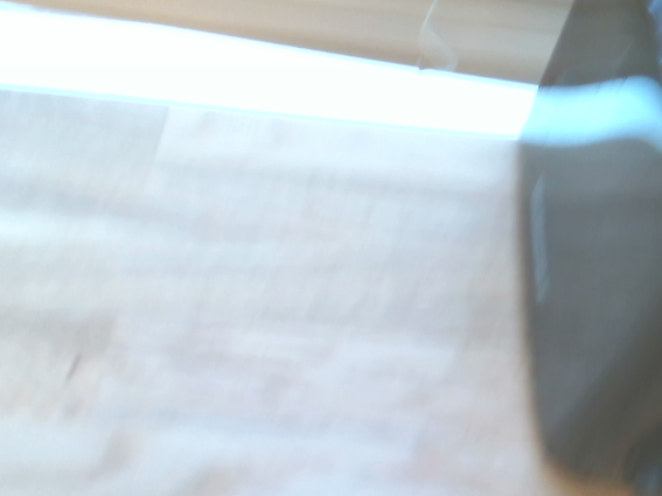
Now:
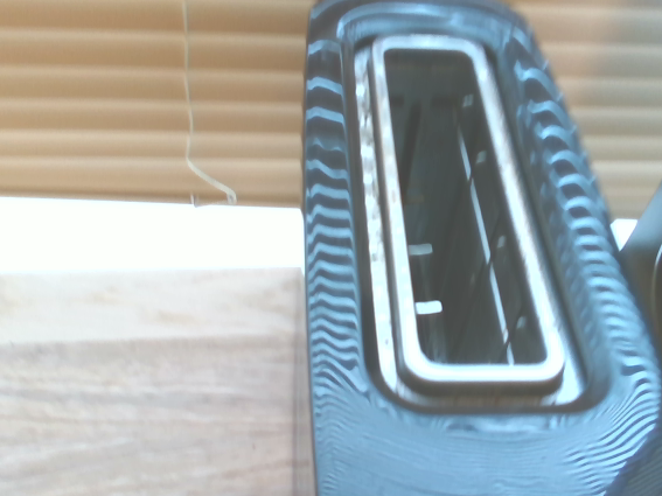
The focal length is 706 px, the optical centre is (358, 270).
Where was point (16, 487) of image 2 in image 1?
[313, 282]
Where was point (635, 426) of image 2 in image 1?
out of view
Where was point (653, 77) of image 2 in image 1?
out of view
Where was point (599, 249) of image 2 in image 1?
out of view
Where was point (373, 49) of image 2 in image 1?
out of view
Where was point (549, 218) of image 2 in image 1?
out of view
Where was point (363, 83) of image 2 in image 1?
out of view
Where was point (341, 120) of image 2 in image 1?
out of view
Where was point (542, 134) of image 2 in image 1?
out of view
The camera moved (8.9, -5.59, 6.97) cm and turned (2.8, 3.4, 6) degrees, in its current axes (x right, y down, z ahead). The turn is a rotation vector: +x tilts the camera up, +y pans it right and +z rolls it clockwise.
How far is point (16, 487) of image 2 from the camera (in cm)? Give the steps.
Same point in image 1: (313, 282)
Lens distortion: small
Without the rotation = (313, 282) rotated by (-2.8, -3.4, -6) degrees = (274, 324)
Shift in x = 274 - 16 = 258 px
Pixels from centre = 274 - 358 = -84 px
Depth = (focal length · move right - pixels from centre · move ahead) / shift = (706 · 8.9 - (-84) · 6.97) / 258 = (6283.4 - (-585.48)) / 258 = 6868.88 / 258 = 26.6 cm
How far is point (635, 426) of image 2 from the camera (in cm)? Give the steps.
Same point in image 1: out of view, so can't triangulate
Depth by eye ≈ 15.3 cm
